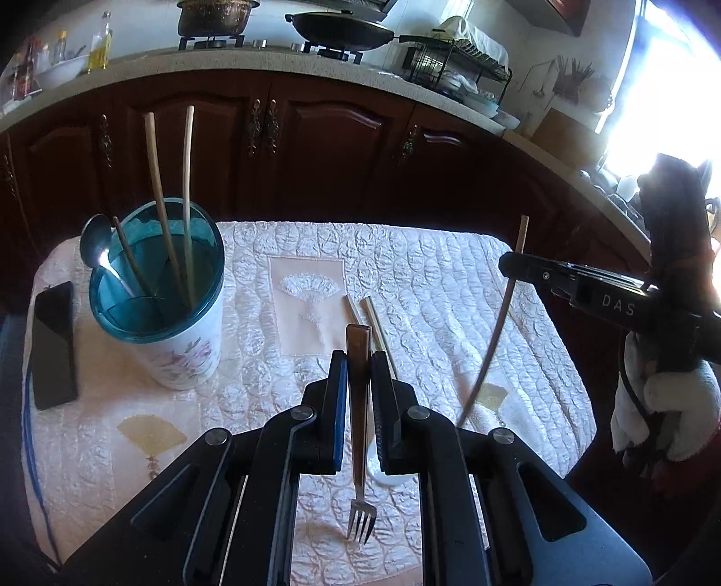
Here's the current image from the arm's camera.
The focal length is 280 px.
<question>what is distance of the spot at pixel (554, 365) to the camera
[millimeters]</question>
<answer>367 mm</answer>
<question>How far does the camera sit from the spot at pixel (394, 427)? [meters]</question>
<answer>0.076 m</answer>
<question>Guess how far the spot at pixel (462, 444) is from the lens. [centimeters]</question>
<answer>6.9 cm</answer>
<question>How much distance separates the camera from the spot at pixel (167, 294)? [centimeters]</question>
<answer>21.0 cm</answer>
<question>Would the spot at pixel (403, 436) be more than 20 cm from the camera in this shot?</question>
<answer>no</answer>
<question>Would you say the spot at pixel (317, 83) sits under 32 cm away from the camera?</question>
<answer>no</answer>
